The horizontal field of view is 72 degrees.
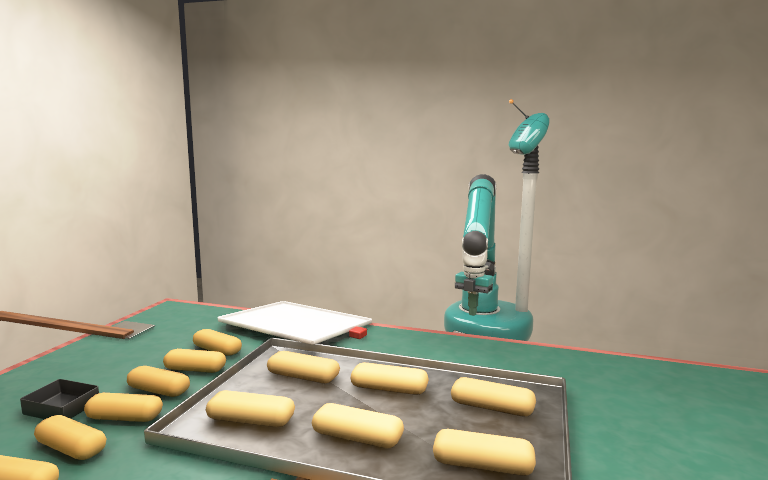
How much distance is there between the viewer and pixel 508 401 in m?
1.341

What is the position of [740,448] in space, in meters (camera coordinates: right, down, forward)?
(0.840, 0.491, 1.238)

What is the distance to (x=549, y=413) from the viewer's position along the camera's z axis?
1.367 metres

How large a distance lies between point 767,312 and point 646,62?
5.874ft

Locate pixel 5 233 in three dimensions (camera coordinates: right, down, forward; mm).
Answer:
(-1892, -32, 2626)

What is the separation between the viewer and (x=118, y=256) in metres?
3.340

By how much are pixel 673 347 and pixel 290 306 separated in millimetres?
2798

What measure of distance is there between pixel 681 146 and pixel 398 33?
6.673ft

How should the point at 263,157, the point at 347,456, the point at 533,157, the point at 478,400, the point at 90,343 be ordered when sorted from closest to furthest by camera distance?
the point at 347,456
the point at 478,400
the point at 90,343
the point at 533,157
the point at 263,157

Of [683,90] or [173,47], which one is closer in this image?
[683,90]

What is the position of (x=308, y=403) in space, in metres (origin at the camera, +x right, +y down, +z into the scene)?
(-0.202, 0.437, 1.405)

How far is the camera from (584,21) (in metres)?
3.379

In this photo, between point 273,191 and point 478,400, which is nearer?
point 478,400

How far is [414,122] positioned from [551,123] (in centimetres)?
95.4

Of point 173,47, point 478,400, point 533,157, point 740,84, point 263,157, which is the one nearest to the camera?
point 478,400

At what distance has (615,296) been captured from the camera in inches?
143.78

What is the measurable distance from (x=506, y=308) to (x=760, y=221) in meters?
2.174

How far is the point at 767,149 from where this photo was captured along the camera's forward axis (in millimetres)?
3222

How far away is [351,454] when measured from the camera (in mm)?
1185

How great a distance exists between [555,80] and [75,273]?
321.7 cm

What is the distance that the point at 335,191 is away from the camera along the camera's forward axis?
13.507 ft

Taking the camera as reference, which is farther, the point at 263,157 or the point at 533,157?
the point at 263,157

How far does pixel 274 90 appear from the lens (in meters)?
4.103
